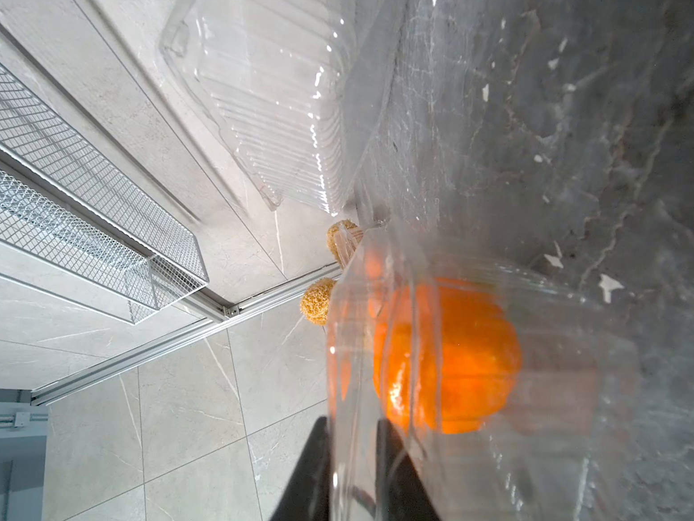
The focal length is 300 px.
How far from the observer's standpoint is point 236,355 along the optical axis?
0.805 meters

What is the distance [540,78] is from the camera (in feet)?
0.335

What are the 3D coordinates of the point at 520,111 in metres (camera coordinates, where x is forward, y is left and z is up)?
(0.116, -0.069, 0.055)

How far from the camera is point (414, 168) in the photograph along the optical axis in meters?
0.243

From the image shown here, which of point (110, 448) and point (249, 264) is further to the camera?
point (110, 448)

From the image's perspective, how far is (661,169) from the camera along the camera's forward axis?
0.252 ft

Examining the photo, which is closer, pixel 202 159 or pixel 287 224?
pixel 202 159

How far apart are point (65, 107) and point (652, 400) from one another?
50.4 cm

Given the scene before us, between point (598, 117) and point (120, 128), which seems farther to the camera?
point (120, 128)

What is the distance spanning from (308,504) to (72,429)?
1.060 m

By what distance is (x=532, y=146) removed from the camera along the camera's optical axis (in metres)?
0.116

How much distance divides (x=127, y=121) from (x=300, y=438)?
0.658 metres

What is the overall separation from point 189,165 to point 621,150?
18.68 inches

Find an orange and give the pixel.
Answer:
(447, 359)

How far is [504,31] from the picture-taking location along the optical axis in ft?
0.361

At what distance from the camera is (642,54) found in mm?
72

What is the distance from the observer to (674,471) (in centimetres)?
10.5

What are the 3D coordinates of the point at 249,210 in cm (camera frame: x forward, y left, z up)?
(55.2, 17.5, 8.3)
